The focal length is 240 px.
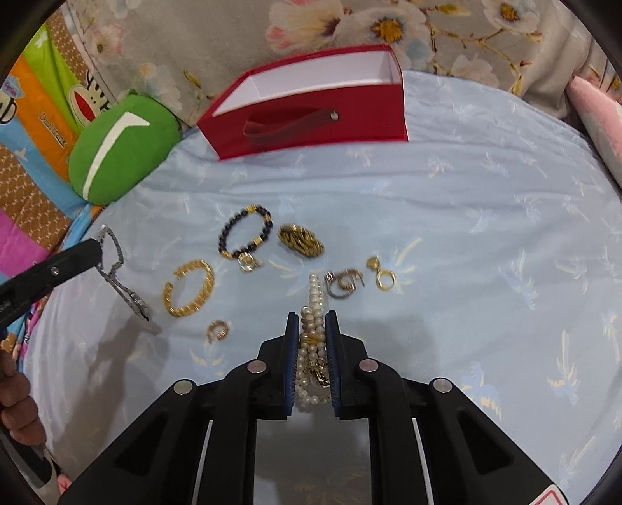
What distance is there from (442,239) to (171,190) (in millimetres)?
416

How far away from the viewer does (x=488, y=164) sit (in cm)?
22.9

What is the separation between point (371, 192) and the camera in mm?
233

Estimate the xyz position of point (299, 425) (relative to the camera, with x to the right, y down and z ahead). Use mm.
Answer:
(-8, 98, 120)

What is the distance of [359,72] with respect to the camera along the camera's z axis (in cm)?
39.0

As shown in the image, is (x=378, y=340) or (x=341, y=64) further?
(x=341, y=64)

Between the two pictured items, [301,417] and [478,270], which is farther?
[478,270]

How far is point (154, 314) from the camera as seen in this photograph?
198 mm

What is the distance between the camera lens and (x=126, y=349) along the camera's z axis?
0.178 meters

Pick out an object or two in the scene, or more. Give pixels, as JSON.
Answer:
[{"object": "gold bangle", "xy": [189, 288]}, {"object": "pearl necklace", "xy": [314, 342]}]

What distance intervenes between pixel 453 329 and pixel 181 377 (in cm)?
20.0

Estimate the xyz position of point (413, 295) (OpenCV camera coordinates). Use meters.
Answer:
(0.070, 0.024, 0.157)

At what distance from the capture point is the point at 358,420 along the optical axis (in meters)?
0.115

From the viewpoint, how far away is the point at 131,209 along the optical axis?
38.5cm

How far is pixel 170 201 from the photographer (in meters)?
0.330

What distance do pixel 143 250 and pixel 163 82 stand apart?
1.636ft

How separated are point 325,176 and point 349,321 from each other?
179 mm
